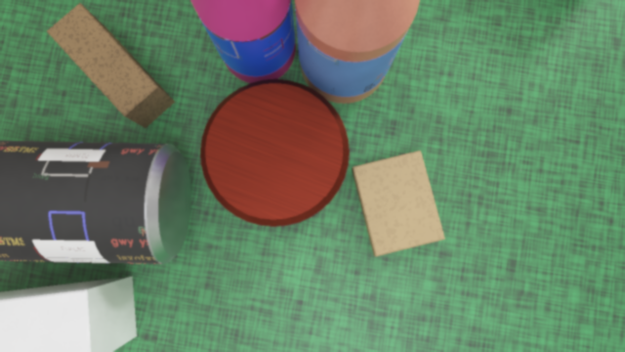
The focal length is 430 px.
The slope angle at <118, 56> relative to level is 1°.
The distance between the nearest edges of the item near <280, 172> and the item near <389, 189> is 4 mm.
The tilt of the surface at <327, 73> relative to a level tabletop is 90°.
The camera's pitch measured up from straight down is 6°.
